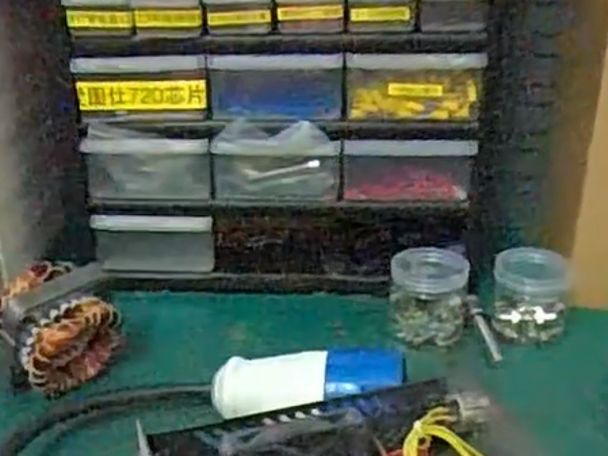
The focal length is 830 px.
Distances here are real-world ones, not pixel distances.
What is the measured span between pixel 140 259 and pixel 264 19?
24.6cm

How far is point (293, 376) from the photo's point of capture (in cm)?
57.2

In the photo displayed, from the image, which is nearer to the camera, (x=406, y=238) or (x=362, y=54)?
(x=362, y=54)

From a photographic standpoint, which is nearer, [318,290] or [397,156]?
[397,156]

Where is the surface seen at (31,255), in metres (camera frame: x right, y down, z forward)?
(-0.262, 0.026, 0.782)

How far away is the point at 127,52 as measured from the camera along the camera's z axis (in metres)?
0.686

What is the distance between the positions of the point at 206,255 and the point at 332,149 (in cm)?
15.8

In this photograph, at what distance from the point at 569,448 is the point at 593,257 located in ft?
0.714

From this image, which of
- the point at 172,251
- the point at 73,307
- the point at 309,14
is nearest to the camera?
the point at 73,307

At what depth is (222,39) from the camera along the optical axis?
0.686 meters

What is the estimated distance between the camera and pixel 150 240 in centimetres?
76.1

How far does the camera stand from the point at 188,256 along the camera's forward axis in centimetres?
77.3

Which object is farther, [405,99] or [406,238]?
[406,238]

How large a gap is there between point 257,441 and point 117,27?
0.381 meters

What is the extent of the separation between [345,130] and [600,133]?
210 mm

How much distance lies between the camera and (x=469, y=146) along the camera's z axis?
72.5 centimetres

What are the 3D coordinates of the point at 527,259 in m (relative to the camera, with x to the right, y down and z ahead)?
(0.189, 0.027, 0.714)

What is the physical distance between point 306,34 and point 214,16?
0.252 feet

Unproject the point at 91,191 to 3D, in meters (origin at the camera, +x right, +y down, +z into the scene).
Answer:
(-0.194, -0.033, 0.744)

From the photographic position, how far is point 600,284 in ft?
2.455

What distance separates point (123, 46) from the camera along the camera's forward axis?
0.684 meters

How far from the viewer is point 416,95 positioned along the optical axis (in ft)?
2.319

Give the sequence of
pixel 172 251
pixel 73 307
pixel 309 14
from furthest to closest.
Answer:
1. pixel 172 251
2. pixel 309 14
3. pixel 73 307
